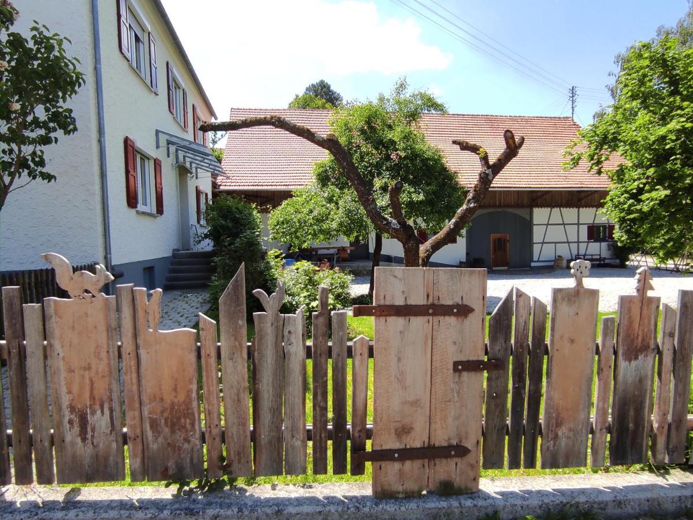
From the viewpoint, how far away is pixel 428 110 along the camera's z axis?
31.0 feet

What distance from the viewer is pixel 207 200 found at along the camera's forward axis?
60.1 feet

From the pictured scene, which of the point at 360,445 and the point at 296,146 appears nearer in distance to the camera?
the point at 360,445

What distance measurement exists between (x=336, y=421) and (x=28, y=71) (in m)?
4.77

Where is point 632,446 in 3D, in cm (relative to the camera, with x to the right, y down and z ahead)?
(149, 97, 239)

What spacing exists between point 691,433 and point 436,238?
1.93 m

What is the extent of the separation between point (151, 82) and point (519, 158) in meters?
14.6

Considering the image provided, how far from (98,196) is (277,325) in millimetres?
6451

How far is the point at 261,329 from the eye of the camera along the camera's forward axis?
6.97ft

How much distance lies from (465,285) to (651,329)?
39.6 inches

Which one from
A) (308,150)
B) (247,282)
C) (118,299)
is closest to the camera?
(118,299)

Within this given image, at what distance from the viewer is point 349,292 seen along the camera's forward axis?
7.58m

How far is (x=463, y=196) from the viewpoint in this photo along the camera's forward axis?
9.81 metres

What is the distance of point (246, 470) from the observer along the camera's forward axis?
2178mm

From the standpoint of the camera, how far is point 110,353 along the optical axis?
210 cm

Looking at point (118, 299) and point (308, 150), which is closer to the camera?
point (118, 299)

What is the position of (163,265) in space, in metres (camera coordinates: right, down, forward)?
(-4.28, 0.13, 10.76)

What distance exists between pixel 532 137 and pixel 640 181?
17.5 m

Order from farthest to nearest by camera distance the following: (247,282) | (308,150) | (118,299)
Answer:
(308,150)
(247,282)
(118,299)

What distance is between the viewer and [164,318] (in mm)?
7219

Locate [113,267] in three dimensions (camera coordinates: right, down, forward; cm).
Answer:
(-392, 13, 771)

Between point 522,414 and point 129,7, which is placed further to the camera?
point 129,7

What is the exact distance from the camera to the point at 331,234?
9227 millimetres
